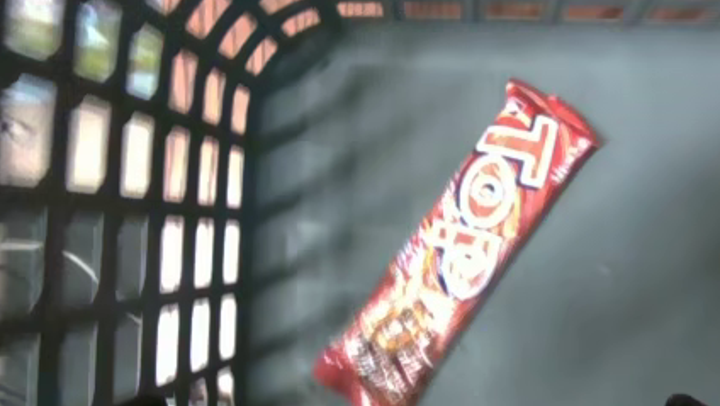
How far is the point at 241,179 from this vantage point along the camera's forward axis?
27.1 cm

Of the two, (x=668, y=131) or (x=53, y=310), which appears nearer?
(x=53, y=310)

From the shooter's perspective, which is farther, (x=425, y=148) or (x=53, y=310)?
(x=425, y=148)

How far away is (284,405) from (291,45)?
177 millimetres

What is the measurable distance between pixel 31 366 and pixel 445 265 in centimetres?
16.1

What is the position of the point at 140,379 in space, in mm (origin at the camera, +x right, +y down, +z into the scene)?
(-79, 64, 205)

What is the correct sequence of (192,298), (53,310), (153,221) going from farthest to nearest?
(192,298)
(153,221)
(53,310)

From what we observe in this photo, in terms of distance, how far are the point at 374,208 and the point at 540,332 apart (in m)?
0.10

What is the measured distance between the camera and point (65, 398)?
172 mm

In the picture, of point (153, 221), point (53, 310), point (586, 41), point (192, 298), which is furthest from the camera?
point (586, 41)

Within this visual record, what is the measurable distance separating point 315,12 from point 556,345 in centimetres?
19.3

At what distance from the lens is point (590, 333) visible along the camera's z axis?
0.25 m

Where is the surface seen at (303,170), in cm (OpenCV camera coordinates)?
(-2.8, -1.6, 28.5)

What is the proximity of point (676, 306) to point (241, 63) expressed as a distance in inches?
9.14

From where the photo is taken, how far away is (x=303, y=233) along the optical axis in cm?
28.3

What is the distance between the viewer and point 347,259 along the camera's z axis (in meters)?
0.28

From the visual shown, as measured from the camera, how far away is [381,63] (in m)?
0.28

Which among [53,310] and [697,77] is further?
[697,77]

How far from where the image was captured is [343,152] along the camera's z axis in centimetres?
28.2

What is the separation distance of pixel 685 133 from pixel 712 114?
0.01m

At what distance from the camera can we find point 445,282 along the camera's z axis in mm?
251

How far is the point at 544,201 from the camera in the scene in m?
0.25

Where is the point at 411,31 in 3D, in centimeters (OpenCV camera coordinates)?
(2.6, -8.3, 27.1)
